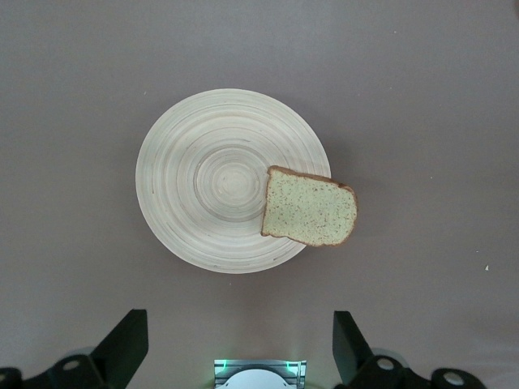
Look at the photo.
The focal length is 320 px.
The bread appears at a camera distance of 0.484 m.
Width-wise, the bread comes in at 0.139 m.
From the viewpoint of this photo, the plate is 0.493 m away.
